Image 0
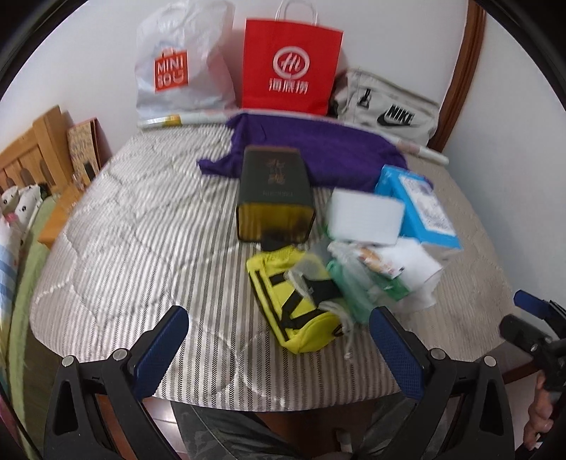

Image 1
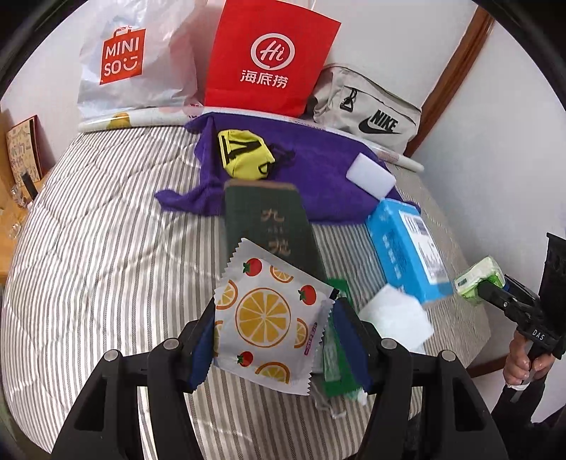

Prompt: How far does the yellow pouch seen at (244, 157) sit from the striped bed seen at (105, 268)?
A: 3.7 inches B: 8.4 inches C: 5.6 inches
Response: B

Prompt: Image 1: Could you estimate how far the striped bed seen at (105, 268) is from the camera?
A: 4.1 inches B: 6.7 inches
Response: B

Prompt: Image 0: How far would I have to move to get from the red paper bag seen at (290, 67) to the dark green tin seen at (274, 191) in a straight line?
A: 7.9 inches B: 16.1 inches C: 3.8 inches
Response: B

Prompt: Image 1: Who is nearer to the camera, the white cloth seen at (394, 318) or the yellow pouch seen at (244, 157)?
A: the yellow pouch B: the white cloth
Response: B

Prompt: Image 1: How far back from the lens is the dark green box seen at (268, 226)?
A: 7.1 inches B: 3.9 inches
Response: A

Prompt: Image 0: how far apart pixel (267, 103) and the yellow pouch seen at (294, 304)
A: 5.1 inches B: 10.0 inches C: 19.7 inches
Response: C

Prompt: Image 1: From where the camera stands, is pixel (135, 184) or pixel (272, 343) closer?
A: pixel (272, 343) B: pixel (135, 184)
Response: A

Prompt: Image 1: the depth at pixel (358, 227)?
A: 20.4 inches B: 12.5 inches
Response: B

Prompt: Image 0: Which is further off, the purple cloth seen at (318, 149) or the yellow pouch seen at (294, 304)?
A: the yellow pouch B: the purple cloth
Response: B

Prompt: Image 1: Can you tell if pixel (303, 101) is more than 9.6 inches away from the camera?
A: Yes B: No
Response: A

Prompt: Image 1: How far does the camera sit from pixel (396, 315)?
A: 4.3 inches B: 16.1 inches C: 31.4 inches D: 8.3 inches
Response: D

